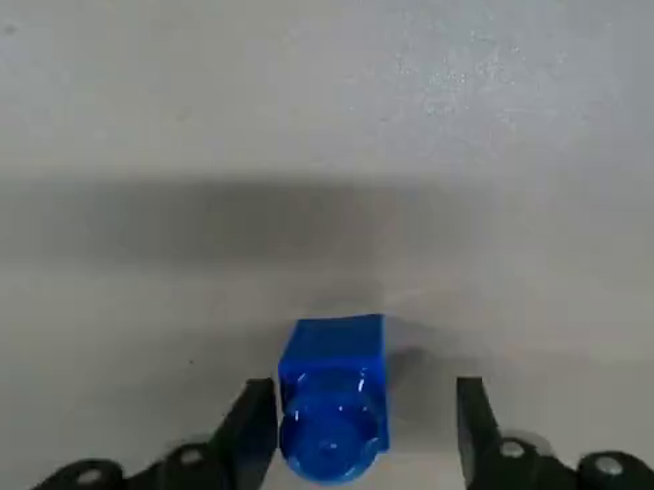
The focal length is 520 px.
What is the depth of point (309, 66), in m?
0.17
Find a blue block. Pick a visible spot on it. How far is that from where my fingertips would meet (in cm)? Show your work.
Where the fingertips would meet: at (369, 396), depth ≈ 15.6 cm
Blue block: at (332, 400), depth ≈ 13.2 cm
Forward = object depth − fingertip depth = 13.2 − 15.6 = -2.4 cm
Right of the fingertips ≈ -0.8 cm
Down from the fingertips ≈ -0.7 cm
Total distance = √(forward² + right² + down²) = √((-2.4)² + (-0.8)² + (-0.7)²) = 2.6 cm
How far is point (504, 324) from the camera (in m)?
0.18
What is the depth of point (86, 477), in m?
0.10
